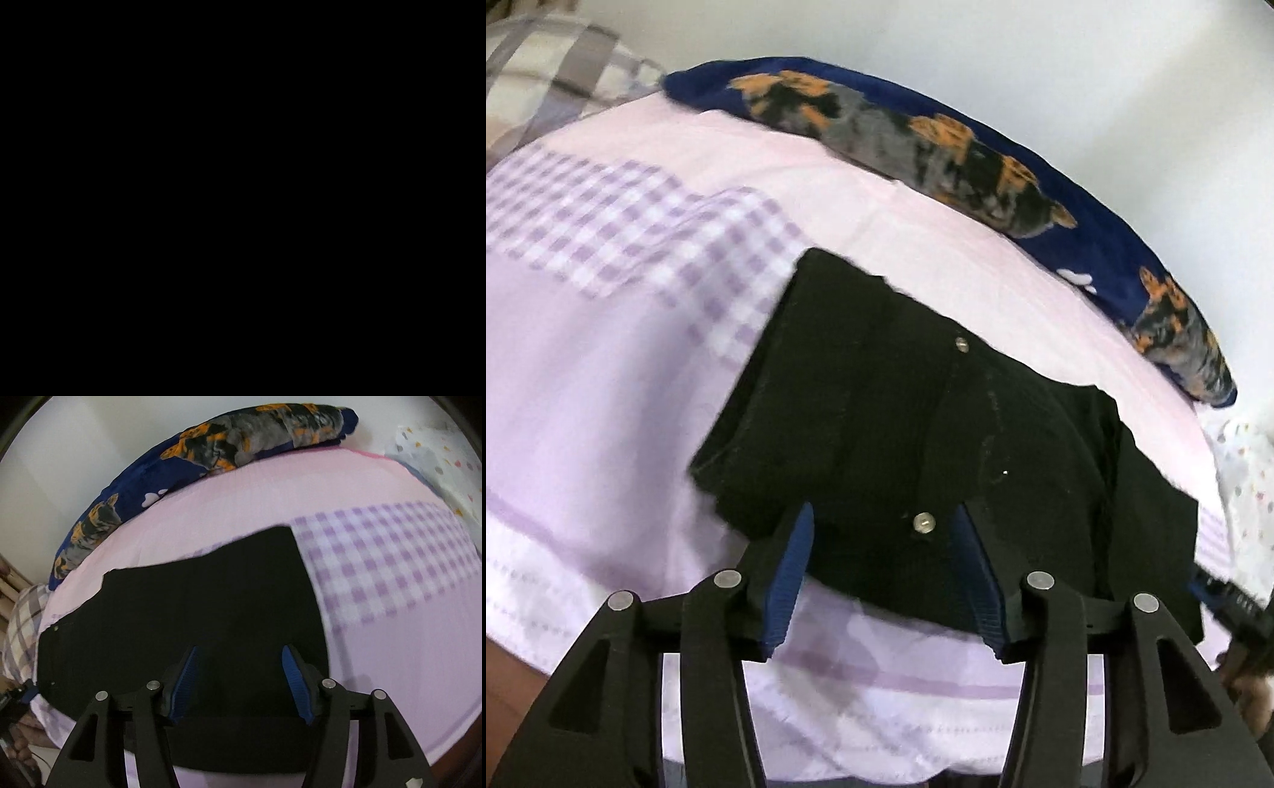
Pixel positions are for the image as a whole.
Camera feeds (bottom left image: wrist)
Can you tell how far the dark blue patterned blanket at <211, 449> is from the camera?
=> 27.9 centimetres
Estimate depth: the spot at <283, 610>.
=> 14.0 centimetres
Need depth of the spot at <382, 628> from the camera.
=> 11.1 centimetres
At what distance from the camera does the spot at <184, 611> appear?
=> 17.0 centimetres
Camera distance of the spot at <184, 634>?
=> 15.8 centimetres
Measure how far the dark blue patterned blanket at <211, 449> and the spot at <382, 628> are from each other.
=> 40.0 centimetres
